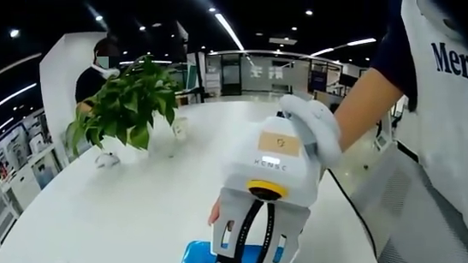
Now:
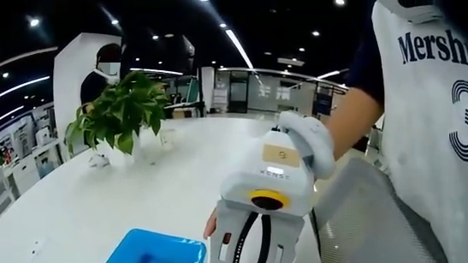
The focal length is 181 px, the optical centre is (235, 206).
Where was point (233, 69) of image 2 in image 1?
[223, 53]
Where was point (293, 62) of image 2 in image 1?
[285, 42]
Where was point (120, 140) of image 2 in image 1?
[133, 134]
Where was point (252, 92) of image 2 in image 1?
[245, 73]
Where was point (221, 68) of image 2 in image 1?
[211, 52]
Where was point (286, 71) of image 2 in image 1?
[278, 51]
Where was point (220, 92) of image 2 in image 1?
[212, 76]
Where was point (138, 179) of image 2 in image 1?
[159, 175]
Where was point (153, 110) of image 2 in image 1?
[167, 97]
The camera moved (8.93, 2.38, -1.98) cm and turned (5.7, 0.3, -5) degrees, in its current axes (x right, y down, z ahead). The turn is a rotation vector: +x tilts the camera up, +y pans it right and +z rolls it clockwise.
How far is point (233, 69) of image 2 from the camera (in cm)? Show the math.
Match in image 1: (223, 53)
Lens distortion: too large to triangulate
Depth ≈ 481.8 cm
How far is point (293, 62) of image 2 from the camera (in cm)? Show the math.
Match in image 1: (285, 42)
Lens distortion: too large to triangulate
Depth ≈ 407.7 cm
